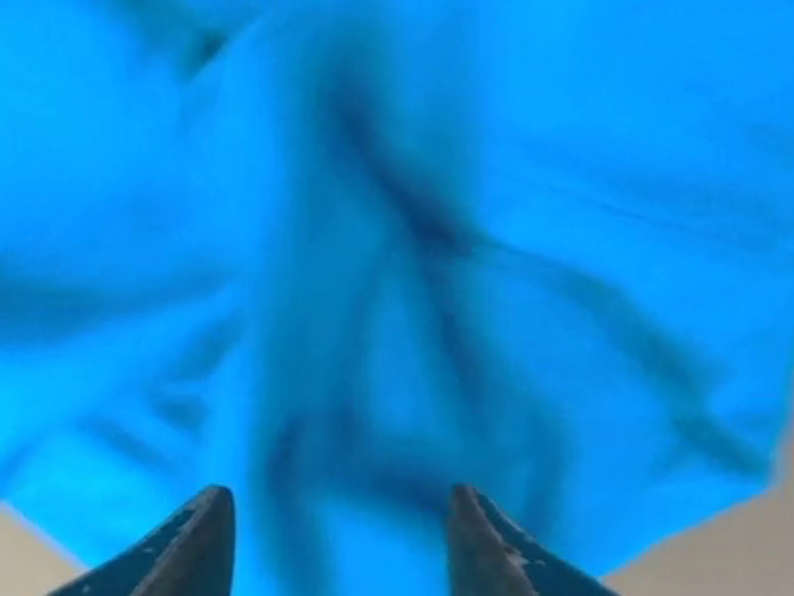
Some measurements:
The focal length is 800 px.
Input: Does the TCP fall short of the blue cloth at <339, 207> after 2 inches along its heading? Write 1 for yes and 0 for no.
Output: 1
